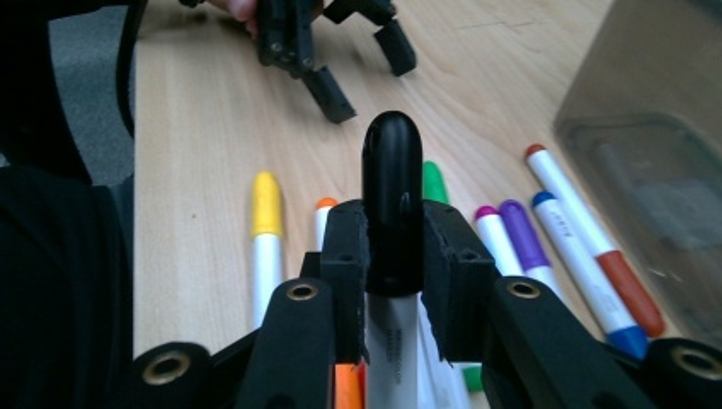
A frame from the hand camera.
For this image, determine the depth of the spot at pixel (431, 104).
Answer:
29.6 centimeters
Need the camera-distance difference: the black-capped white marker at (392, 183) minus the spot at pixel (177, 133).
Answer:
-16.1 centimeters
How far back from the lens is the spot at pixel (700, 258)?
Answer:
18.6 centimeters
